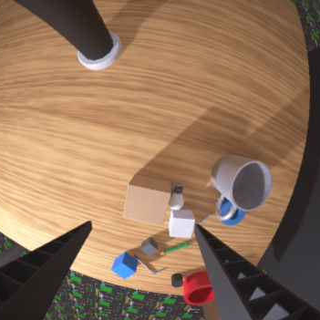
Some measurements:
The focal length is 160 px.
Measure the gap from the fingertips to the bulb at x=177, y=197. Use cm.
15.5

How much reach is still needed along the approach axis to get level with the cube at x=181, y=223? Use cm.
13.1

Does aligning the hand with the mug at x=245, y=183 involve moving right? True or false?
true

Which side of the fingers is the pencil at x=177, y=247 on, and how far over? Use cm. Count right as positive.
6.2

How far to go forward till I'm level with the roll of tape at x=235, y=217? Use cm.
15.3

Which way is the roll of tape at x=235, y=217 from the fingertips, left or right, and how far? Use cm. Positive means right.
18.2

